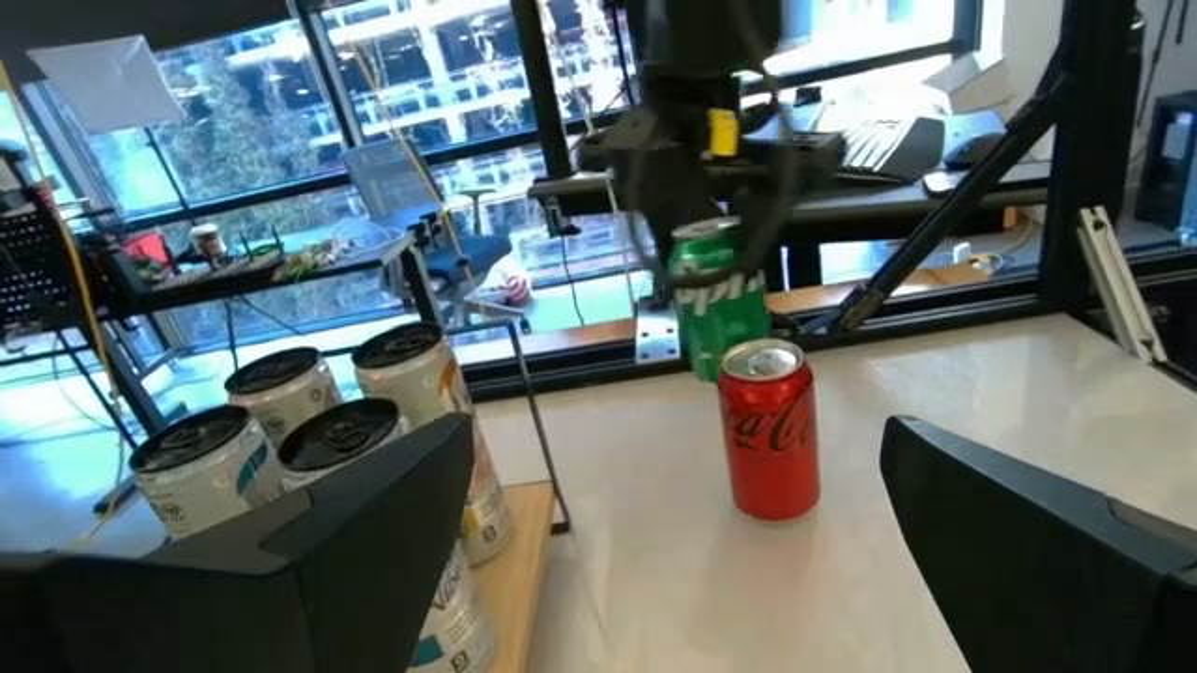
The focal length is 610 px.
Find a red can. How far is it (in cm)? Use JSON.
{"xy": [767, 376], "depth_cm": 39.1}
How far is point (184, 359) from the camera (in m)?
3.481
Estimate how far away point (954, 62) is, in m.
2.927
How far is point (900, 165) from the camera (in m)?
0.913
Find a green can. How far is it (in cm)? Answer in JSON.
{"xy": [721, 309], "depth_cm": 43.5}
